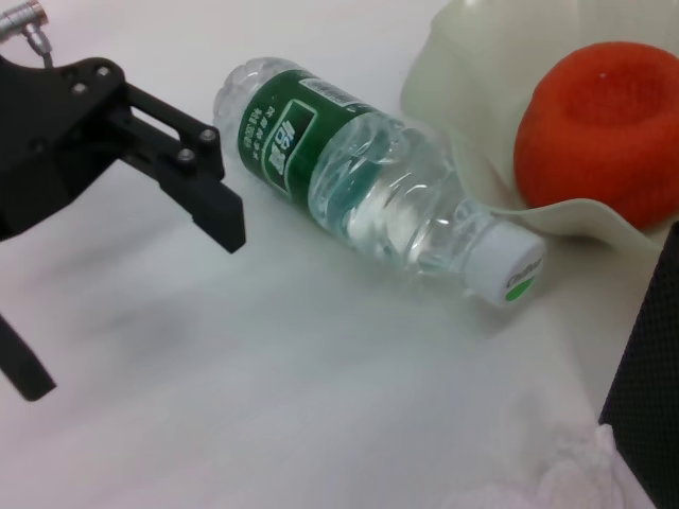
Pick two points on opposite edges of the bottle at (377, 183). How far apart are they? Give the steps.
Real size ≈ 5.8 cm
Edges: (347, 242), (408, 127)
Apparent size = √((408 - 347)² + (242 - 127)²) = 130 px
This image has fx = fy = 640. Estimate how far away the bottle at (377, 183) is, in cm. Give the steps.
Depth = focal length × real size / apparent size = 640 × 5.8 / 130 = 28.6 cm
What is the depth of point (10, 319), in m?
0.315
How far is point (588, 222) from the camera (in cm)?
25.6
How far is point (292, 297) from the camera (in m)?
0.303
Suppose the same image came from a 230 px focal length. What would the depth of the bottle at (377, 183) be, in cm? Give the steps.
Depth = focal length × real size / apparent size = 230 × 5.8 / 130 = 10.3 cm
